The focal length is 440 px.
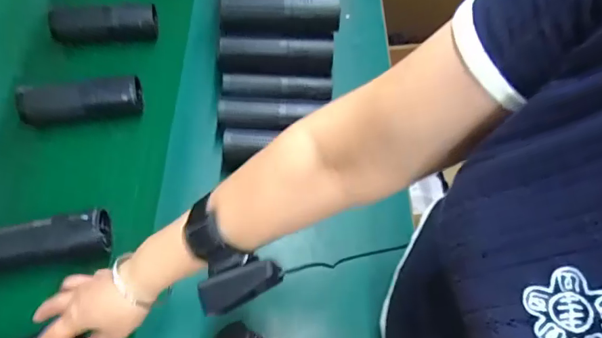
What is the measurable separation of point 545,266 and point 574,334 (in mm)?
29

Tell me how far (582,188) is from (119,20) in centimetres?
72.0

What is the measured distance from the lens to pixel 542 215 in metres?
0.204

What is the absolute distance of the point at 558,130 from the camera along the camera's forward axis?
0.204m

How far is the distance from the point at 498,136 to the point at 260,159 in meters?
0.192

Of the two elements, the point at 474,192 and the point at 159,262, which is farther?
the point at 159,262

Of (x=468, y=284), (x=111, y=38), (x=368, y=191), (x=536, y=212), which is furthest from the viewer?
(x=111, y=38)

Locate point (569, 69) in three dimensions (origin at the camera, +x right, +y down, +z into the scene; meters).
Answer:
(0.126, -0.047, 0.205)

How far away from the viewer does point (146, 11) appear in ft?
2.330

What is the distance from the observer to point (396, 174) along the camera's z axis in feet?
1.049

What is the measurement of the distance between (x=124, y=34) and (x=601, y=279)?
749 millimetres

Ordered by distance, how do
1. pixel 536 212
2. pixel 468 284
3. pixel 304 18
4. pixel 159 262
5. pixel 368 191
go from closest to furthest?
pixel 536 212, pixel 468 284, pixel 368 191, pixel 159 262, pixel 304 18

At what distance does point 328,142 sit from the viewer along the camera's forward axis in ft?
1.063

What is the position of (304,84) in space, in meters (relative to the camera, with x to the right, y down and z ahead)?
(0.005, -0.129, 0.656)

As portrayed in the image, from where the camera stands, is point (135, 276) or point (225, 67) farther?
point (225, 67)

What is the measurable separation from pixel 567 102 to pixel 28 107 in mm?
658

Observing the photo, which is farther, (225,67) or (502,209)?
(225,67)

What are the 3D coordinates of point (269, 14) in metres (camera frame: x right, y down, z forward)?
(-0.044, -0.214, 0.595)

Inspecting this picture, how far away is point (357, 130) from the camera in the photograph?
1.029ft

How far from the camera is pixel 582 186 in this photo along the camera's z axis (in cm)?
19.0

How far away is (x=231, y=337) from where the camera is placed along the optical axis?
40.6 cm

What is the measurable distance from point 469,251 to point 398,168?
0.094m

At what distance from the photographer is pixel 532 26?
21.8cm
